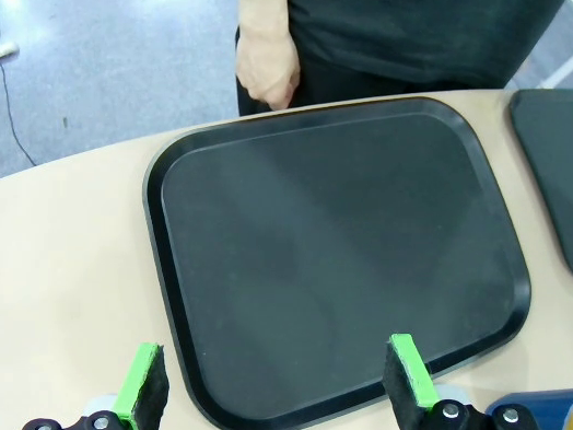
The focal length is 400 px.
Prompt: Is the spot at (160,70) at less than 130 inches from the camera? (yes/no)
Response: Yes.

Prompt: How far into the scene is the spot at (382,154), counting from the camera? (in inches)
Response: 15.0

Prompt: Answer this for the image: the spot at (218,239) closer to the camera than the spot at (398,118)? (yes/no)
Response: Yes.

Prompt: Estimate depth: the spot at (454,237). (in inches)
Response: 14.5

